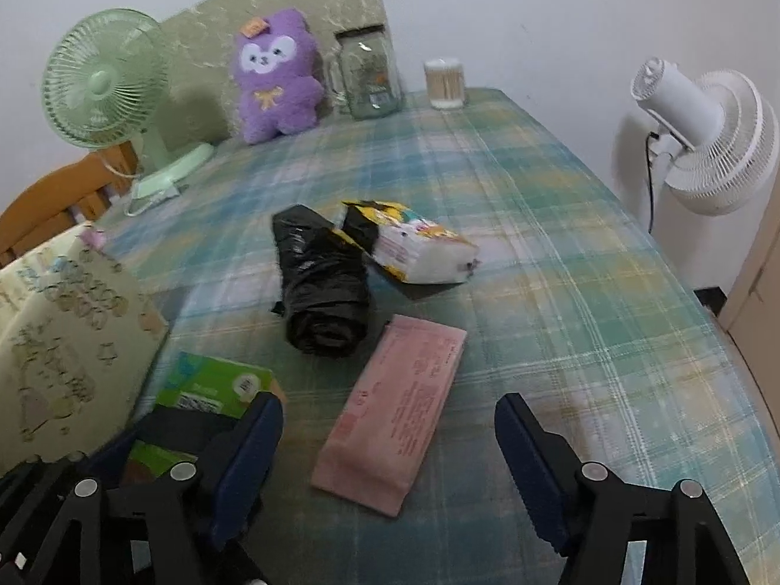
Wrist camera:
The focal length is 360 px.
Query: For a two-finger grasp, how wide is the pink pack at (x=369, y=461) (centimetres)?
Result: 4.0 centimetres
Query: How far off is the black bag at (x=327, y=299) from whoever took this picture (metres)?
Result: 0.172 metres
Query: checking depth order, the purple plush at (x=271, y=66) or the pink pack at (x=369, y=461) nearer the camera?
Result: the pink pack
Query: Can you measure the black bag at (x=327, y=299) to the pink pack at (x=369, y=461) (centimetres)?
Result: 7.8 centimetres
